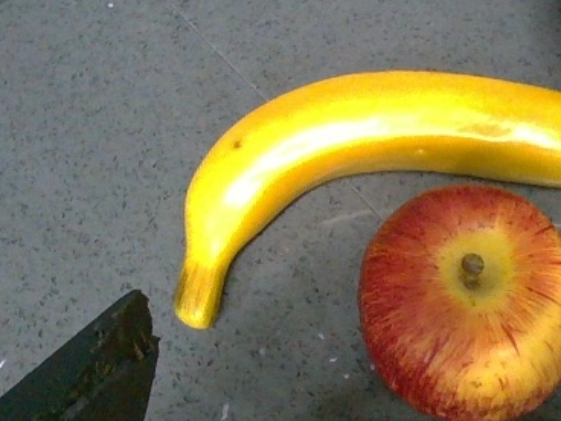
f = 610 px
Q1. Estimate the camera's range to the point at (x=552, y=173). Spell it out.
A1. nine inches

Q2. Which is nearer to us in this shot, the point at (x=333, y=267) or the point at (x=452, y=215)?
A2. the point at (x=452, y=215)

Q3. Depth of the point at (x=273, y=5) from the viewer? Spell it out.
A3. thirteen inches

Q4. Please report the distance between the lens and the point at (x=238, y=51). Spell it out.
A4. twelve inches

